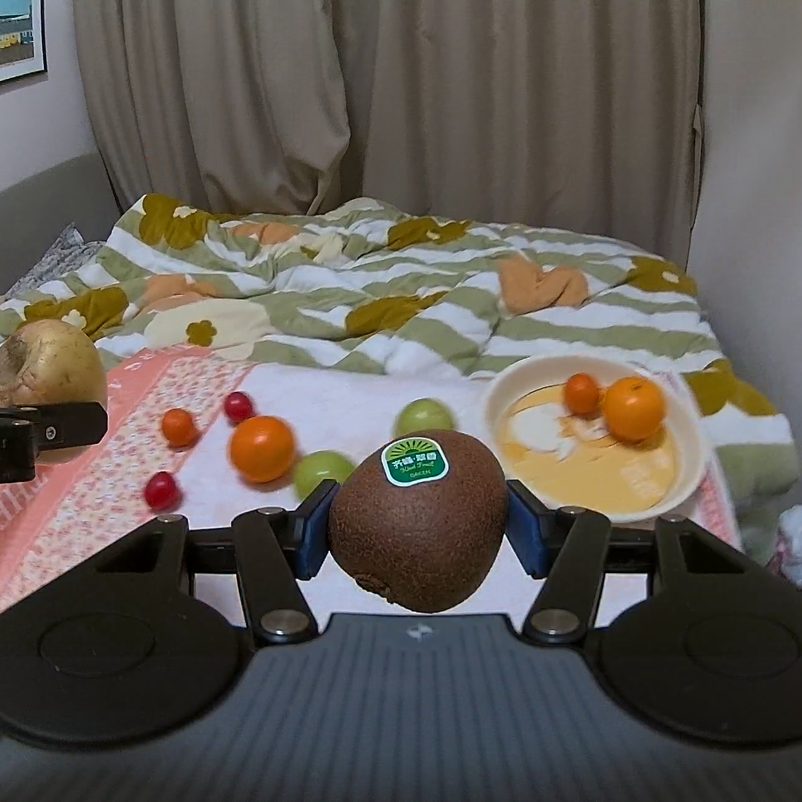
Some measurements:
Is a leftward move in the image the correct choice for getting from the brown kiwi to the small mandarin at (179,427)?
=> yes
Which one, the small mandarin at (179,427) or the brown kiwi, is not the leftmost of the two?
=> the brown kiwi
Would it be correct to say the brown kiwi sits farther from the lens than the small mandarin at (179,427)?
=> no
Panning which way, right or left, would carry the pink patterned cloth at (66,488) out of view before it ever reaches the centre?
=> right
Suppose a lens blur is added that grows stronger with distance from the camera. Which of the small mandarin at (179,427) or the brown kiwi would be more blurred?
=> the small mandarin
